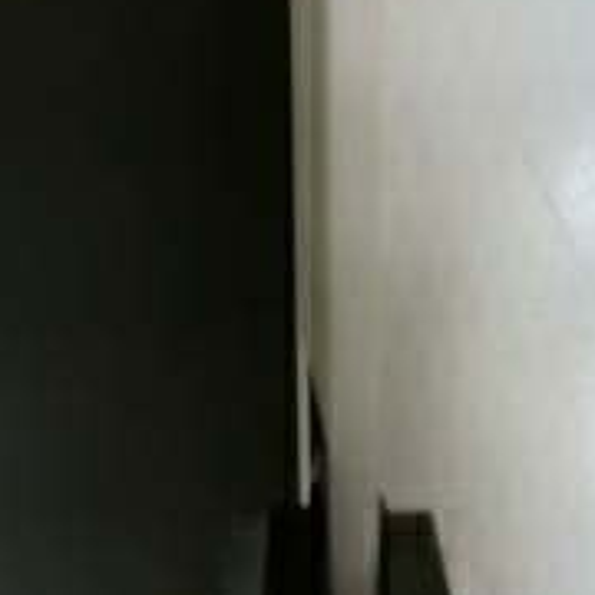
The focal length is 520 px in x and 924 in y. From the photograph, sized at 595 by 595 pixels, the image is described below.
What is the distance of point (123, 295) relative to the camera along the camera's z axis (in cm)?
17.3

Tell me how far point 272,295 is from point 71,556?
90 millimetres

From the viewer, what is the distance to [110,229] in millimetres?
170

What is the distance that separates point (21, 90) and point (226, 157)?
0.064m

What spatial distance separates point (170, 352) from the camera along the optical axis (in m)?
0.176

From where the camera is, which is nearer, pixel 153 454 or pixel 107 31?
pixel 107 31

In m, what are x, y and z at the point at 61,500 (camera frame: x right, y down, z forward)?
(-0.082, 0.039, 0.186)

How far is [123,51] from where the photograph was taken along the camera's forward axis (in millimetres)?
161

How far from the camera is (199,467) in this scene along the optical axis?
0.597ft

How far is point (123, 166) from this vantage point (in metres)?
0.166

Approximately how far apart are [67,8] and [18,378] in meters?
0.071

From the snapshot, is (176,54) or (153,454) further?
(153,454)

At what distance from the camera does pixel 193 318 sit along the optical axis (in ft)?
0.569

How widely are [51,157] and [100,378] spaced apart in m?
0.043

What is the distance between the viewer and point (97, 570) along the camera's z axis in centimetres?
19.0

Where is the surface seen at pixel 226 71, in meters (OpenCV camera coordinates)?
(-0.022, -0.039, 0.160)

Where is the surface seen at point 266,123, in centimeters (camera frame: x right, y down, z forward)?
(-1.0, -3.1, 16.2)

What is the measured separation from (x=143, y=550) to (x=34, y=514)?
38mm

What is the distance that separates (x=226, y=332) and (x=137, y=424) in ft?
0.118

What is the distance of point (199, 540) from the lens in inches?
7.33
